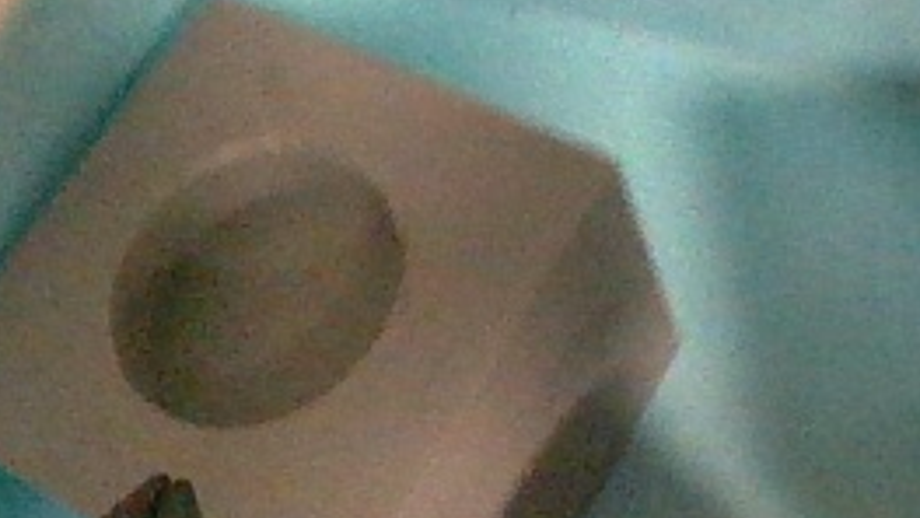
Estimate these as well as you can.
Point to the round-recess cube, then give the depth in meters.
309,334, 0.226 m
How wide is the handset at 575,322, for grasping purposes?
No handset in view, so I can't say.
